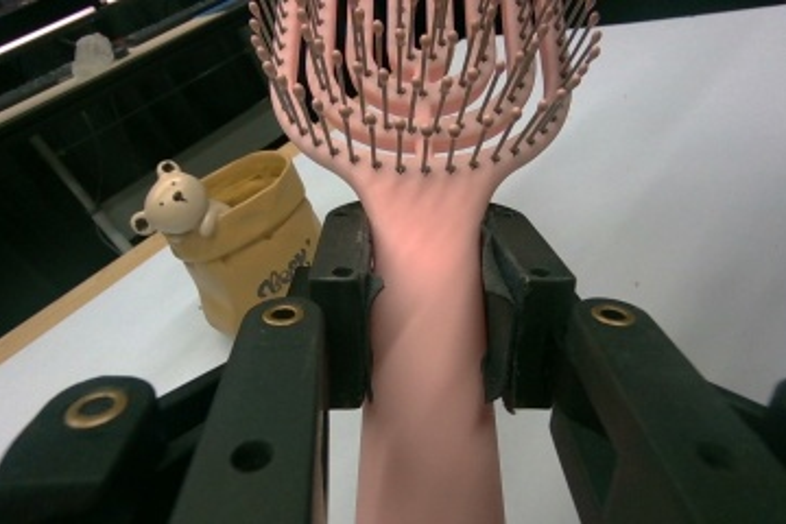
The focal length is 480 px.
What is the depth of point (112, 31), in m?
1.392
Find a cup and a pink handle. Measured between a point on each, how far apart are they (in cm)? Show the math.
Cup: pixel (245, 245), depth ≈ 23.1 cm
Pink handle: pixel (429, 284), depth ≈ 9.5 cm
Gap in the image plane ≈ 7.9 cm
Depth gap = 23.1 − 9.5 = 13.6 cm
Distance = √(gap in the image plane² + depth gap²) = √(7.9² + 13.6²) = 15.7 cm
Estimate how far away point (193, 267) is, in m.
0.239
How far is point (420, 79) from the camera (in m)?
0.095
